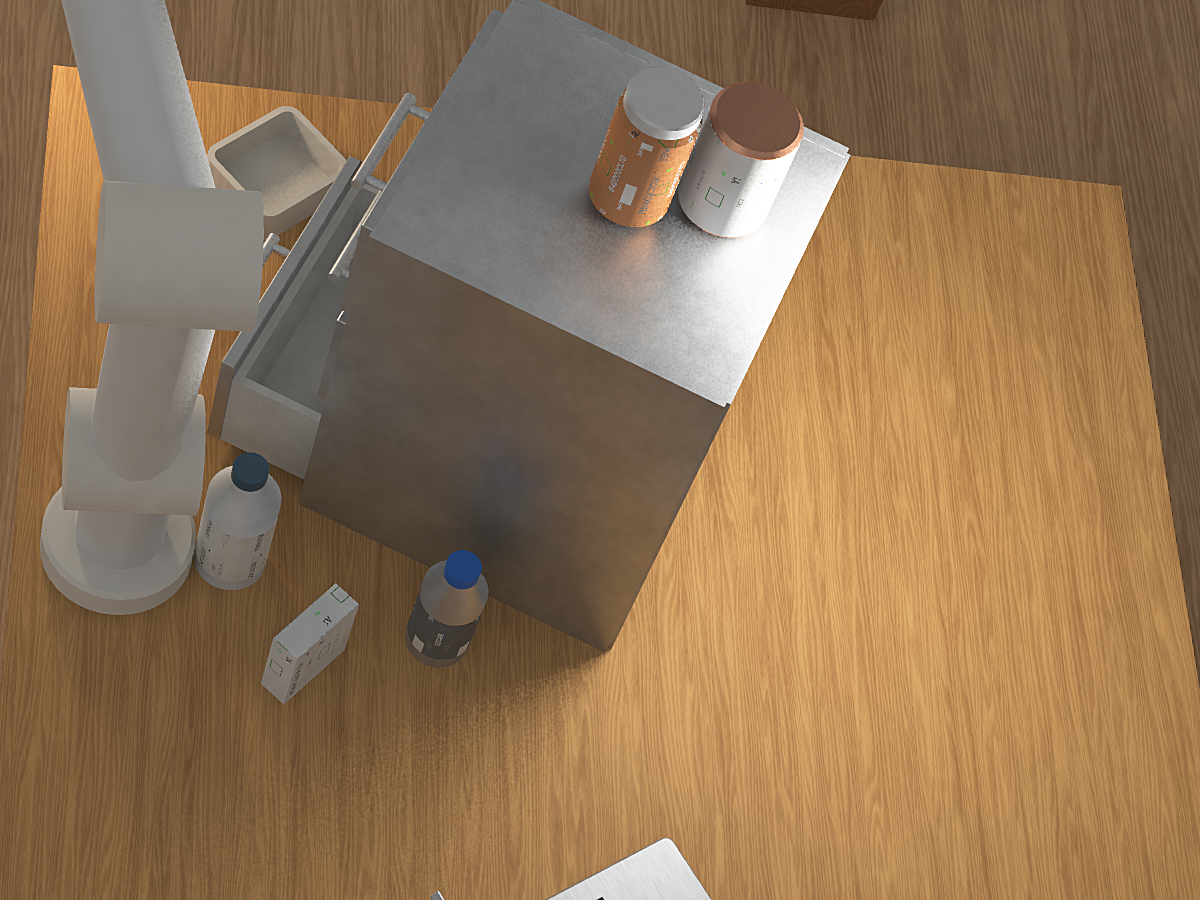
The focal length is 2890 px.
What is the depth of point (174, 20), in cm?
373.2
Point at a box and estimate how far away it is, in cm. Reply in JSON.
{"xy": [309, 643], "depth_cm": 236.6}
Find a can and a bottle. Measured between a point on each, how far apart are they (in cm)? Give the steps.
Can: pixel (740, 159), depth ~ 218.3 cm
Bottle: pixel (237, 523), depth ~ 238.0 cm
Offset across the image ~ 49.2 cm
Depth offset = 238.0 - 218.3 = 19.7 cm
Straight-line distance = sqrt(offset across the image**2 + depth offset**2) = sqrt(49.2**2 + 19.7**2) = 53.0 cm
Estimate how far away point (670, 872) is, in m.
2.41
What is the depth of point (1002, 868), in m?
2.50
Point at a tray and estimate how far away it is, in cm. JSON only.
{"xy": [278, 166], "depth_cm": 271.1}
